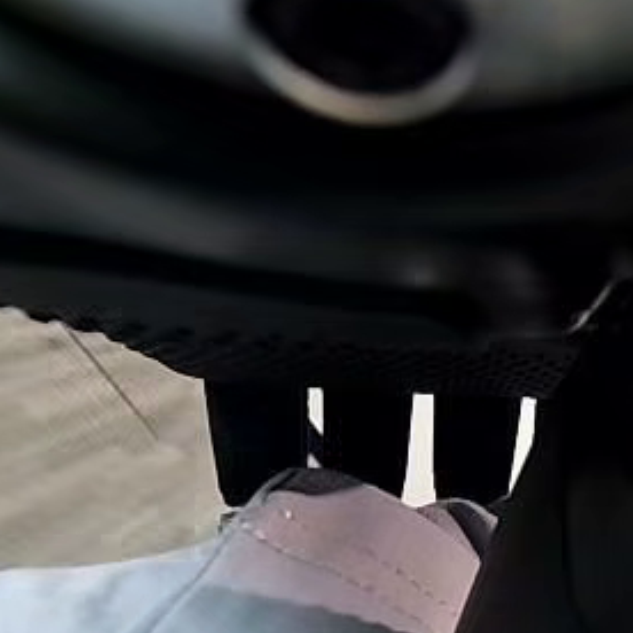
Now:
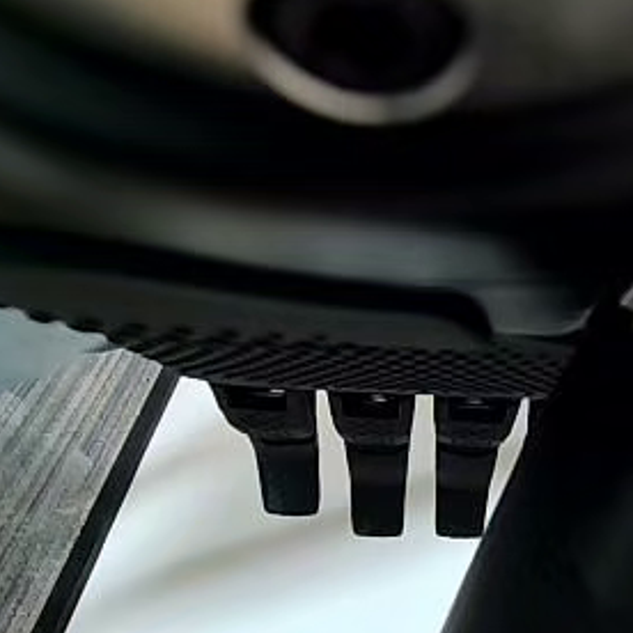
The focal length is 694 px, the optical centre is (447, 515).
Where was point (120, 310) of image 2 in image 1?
on the gripper
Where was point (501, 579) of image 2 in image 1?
on the gripper
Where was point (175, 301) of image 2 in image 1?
on the gripper
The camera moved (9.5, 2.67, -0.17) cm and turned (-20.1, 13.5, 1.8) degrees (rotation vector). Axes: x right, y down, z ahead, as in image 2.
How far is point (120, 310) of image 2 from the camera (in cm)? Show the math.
In image 1: it moves with the camera, so can't triangulate
Depth ≈ 6.7 cm
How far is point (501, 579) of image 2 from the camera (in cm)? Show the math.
In image 1: it moves with the camera, so can't triangulate
Depth ≈ 7.0 cm
